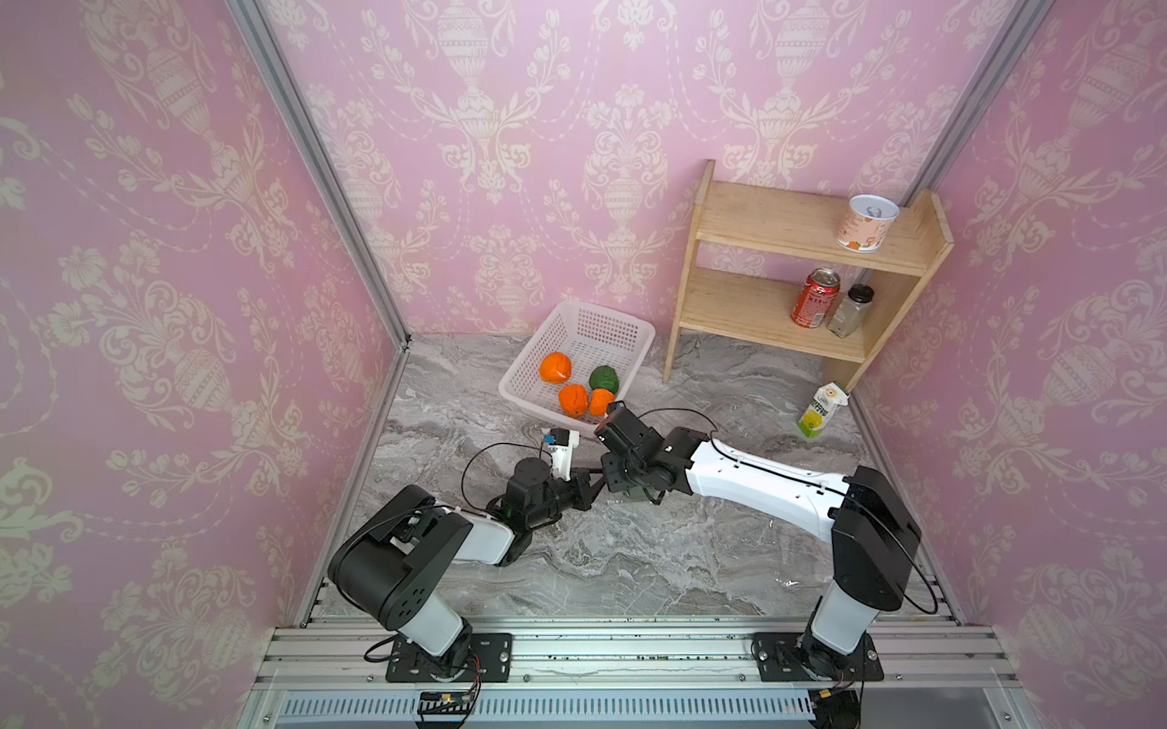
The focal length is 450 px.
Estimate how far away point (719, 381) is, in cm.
113.5
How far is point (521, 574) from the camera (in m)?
0.846
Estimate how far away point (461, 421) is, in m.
1.055
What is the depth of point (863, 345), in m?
0.920
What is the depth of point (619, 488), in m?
0.757
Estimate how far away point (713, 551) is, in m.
0.866
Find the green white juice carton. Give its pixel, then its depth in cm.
(828, 399), 93.5 cm
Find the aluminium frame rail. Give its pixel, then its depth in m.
(572, 672), 0.745 m
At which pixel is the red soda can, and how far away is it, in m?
(811, 305), 0.898 m
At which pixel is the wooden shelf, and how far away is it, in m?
(816, 312), 0.904 m
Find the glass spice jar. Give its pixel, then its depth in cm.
(845, 321), 89.8 cm
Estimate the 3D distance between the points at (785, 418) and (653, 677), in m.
0.622
